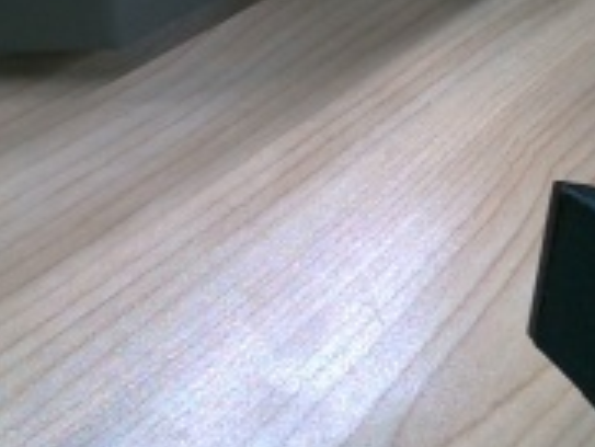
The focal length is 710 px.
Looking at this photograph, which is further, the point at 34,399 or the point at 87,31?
the point at 87,31

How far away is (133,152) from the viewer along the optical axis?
0.518 ft

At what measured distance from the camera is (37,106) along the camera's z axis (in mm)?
165

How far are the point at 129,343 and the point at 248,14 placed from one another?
109mm

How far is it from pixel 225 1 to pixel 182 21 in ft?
0.052

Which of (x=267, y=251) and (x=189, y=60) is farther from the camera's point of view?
(x=189, y=60)

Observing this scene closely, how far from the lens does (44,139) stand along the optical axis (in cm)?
15.8

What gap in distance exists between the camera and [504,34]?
200 millimetres

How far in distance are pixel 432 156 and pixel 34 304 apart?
0.300 feet

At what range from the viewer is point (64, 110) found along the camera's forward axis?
165 millimetres

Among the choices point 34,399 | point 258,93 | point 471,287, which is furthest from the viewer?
point 258,93

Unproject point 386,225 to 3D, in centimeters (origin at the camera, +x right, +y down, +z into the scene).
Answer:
(1.7, 0.0, 15.1)

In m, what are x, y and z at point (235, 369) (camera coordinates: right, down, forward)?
(-0.011, 0.025, 0.125)

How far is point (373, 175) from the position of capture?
0.160 meters

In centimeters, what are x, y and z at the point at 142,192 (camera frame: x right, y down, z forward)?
(-3.3, -0.7, 15.0)

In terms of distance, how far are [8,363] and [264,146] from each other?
0.242 feet

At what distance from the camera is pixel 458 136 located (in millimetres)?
171

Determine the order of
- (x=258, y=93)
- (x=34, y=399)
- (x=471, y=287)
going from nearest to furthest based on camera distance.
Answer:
1. (x=34, y=399)
2. (x=471, y=287)
3. (x=258, y=93)

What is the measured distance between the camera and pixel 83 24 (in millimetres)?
148

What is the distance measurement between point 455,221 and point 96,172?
0.076 meters

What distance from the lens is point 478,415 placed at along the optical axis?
4.96 inches

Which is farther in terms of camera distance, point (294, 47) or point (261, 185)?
point (294, 47)
